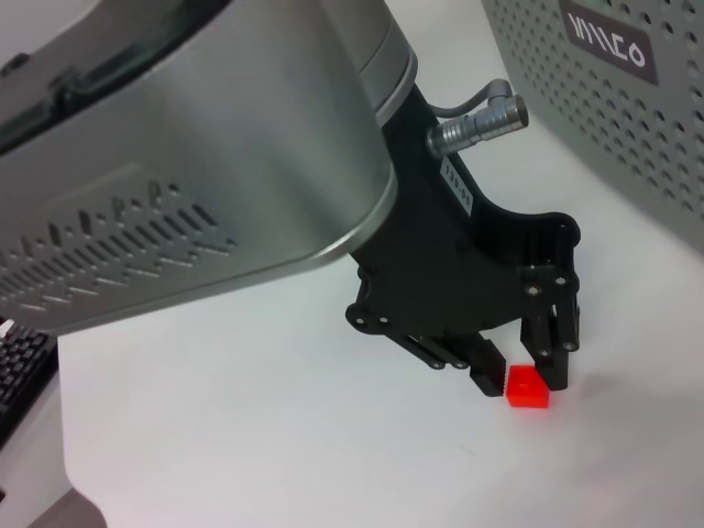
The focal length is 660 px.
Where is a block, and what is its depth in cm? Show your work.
Position in the image: (527, 387)
Endpoints: (527, 365), (527, 407)
Span in pixels = 407 - 365 = 42 px
Actual span ≈ 1.7 cm
Depth = focal length * actual span / span in pixels = 660 * 1.7 / 42 = 26.7 cm
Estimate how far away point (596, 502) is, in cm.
24.8
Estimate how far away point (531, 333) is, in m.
0.231
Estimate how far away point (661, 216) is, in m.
0.295
